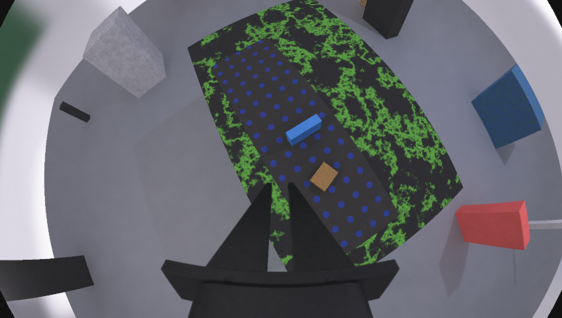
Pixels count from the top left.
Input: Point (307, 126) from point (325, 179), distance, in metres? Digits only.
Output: 0.126
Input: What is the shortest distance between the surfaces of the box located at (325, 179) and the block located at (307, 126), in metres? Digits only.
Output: 0.076
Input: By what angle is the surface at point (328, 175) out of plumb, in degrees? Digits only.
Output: 90
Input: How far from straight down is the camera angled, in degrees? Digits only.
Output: 14
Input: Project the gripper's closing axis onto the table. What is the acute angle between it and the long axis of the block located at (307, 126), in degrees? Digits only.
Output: 32
